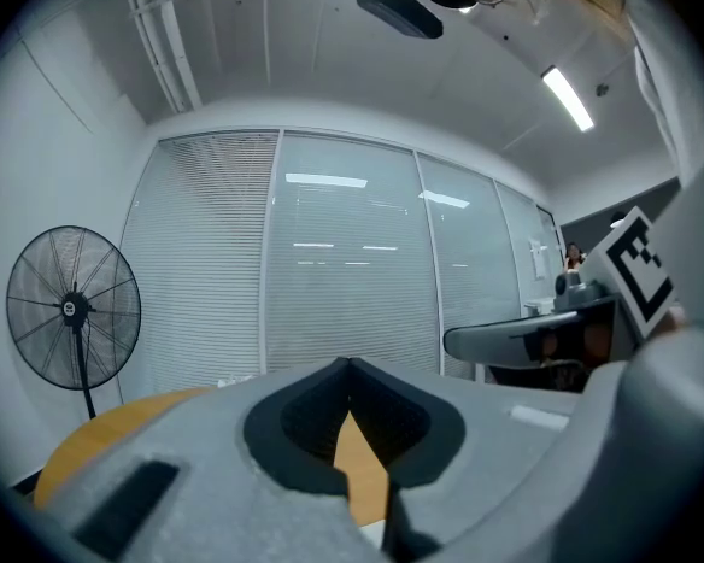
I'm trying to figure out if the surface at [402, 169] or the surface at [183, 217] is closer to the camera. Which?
Should be the surface at [183, 217].

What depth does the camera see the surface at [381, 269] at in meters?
It's roughly 1.099 metres from the lens.

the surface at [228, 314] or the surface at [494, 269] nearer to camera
The surface at [228, 314] is closest.

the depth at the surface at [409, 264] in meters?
Looks like 1.154 metres.

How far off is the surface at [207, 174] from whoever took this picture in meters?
Roughly 0.875 metres.

